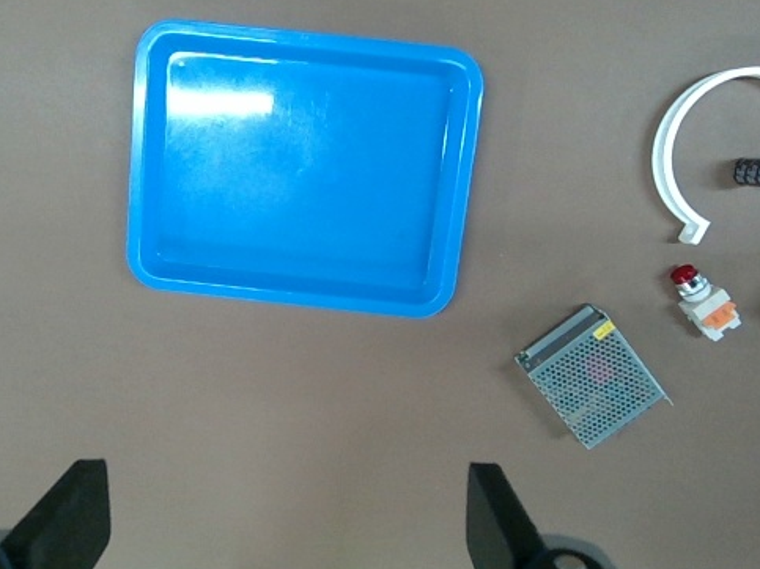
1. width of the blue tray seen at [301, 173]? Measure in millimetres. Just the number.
331
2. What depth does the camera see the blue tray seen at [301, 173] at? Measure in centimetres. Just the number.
62.5
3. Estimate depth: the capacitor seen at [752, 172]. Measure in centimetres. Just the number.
58.9
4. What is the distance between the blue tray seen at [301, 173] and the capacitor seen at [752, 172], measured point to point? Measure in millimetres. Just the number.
443
